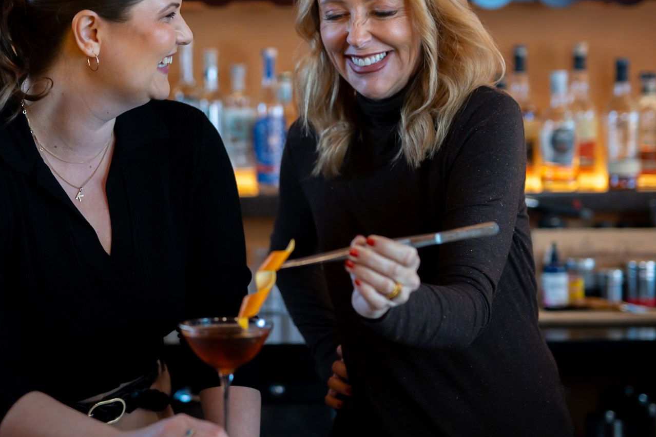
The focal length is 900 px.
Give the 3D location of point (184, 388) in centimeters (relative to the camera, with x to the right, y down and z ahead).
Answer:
(-38, 45, 237)

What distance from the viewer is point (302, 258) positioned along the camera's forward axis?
1644 mm

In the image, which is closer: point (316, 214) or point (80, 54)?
point (80, 54)

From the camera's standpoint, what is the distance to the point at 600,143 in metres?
2.86

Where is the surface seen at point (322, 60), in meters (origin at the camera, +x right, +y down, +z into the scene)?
(-0.01, -0.30, 1.68)

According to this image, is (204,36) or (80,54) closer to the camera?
(80,54)

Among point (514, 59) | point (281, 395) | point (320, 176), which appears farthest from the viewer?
point (514, 59)

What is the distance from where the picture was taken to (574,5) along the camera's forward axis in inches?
113

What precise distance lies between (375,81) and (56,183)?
1.79 ft

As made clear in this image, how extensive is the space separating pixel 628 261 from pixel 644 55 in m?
0.67

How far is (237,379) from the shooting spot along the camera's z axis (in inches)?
58.7

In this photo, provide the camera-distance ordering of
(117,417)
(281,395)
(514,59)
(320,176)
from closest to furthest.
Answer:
1. (117,417)
2. (320,176)
3. (281,395)
4. (514,59)

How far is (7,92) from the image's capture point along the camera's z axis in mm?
1350

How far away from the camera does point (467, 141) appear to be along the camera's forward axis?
1427 millimetres

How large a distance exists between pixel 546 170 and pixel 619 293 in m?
0.41

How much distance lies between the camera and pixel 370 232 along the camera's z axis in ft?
5.05

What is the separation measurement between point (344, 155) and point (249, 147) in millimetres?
1097

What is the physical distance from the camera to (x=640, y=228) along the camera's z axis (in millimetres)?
2762

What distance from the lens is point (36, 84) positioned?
4.64ft

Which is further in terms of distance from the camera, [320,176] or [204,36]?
[204,36]

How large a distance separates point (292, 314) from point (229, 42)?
129cm

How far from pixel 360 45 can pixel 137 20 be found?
1.19 feet

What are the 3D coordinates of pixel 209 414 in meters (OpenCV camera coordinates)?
(-0.20, 0.33, 1.50)
